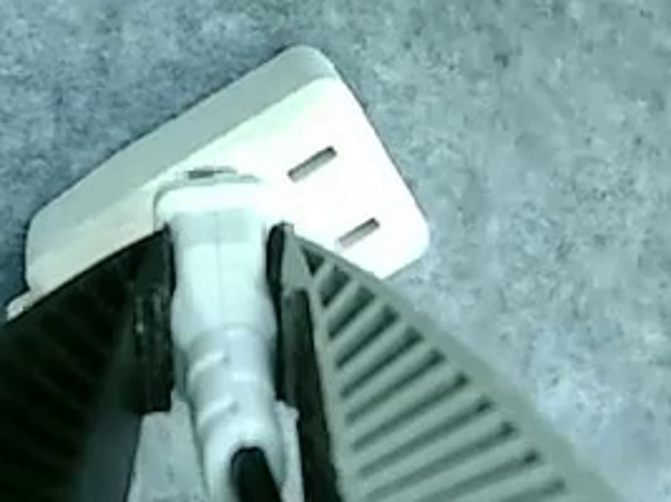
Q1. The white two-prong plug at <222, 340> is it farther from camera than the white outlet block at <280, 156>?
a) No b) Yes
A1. a)

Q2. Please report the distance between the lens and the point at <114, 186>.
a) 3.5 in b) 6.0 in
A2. b)

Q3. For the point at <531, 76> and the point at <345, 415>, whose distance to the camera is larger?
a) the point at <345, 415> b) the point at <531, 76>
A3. b)

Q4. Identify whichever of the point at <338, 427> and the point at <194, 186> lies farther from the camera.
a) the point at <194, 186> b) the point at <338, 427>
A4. a)

